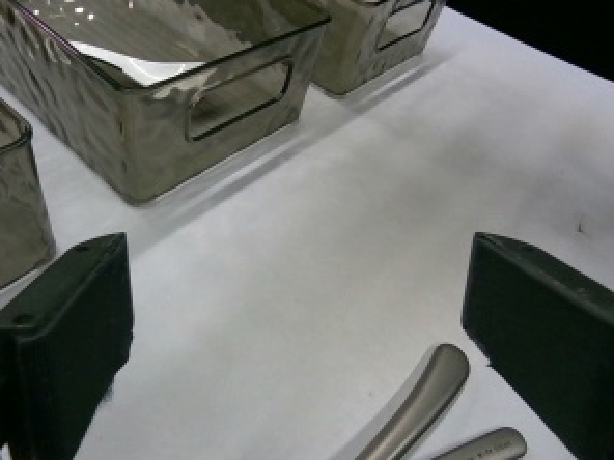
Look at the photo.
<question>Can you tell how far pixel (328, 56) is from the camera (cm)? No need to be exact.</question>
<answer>It's 35 cm away.</answer>
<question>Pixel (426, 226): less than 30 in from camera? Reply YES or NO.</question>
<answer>YES</answer>
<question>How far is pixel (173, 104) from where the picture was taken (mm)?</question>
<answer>The camera is 209 mm from pixel (173, 104).</answer>
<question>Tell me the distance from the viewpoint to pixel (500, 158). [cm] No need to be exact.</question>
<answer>Pixel (500, 158) sits about 36 cm away.</answer>
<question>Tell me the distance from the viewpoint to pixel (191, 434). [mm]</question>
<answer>It's 178 mm away.</answer>
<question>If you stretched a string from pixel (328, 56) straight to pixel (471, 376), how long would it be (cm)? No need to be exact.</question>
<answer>Around 24 cm, point to point.</answer>
